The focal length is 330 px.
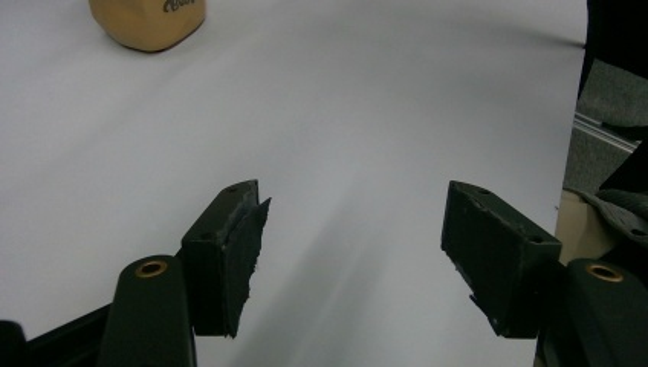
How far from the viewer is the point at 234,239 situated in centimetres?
7.6

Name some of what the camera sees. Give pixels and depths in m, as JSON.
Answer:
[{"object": "holder", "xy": [149, 22], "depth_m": 0.234}]

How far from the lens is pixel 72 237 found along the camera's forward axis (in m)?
0.179

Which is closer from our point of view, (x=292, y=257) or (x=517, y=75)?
(x=292, y=257)

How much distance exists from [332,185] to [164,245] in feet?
0.343

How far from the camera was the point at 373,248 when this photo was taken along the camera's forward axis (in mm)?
197

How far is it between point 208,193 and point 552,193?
235 millimetres

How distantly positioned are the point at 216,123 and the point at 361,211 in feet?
0.385

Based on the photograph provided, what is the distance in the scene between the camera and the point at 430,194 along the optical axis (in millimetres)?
221

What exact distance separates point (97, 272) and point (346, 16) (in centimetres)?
28.8

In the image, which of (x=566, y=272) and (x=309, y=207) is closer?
(x=566, y=272)

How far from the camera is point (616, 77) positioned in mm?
1292

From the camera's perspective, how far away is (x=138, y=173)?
203mm

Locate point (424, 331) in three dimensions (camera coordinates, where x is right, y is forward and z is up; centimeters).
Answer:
(5.3, 17.5, -7.8)

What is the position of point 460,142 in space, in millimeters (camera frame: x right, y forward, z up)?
(103, 249, 31)

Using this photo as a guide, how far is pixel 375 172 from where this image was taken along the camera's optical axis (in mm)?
226

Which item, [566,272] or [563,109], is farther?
[563,109]

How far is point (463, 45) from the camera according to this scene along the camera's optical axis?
0.314 m
